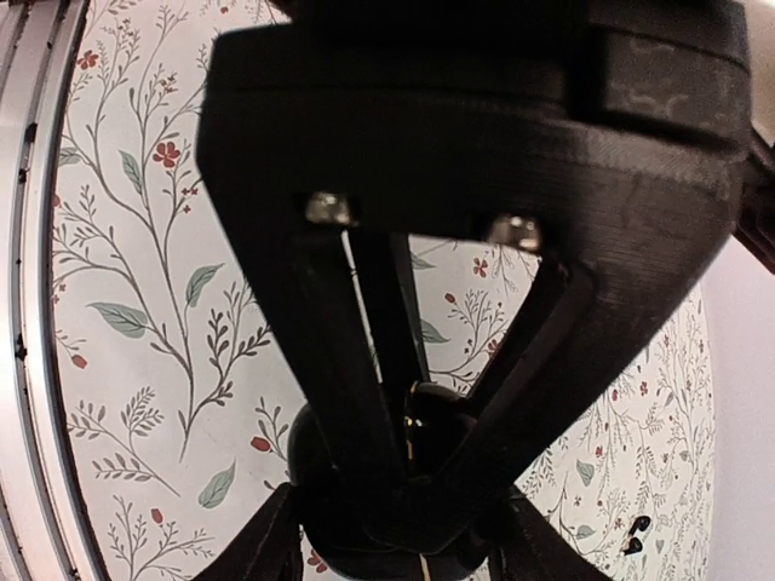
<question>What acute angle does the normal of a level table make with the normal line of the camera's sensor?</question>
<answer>29°</answer>
